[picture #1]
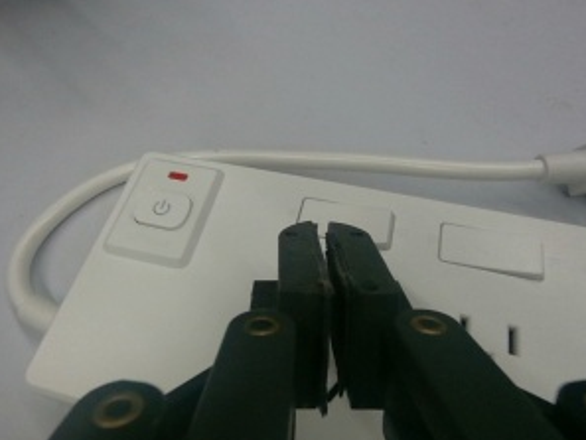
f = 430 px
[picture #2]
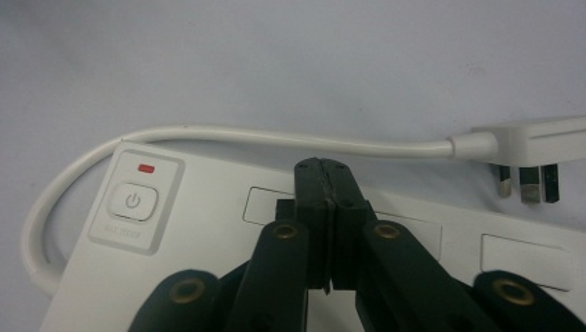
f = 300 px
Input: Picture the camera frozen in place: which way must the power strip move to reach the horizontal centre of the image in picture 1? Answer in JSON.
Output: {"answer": "left"}
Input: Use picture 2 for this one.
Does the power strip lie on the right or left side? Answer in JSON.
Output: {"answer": "left"}
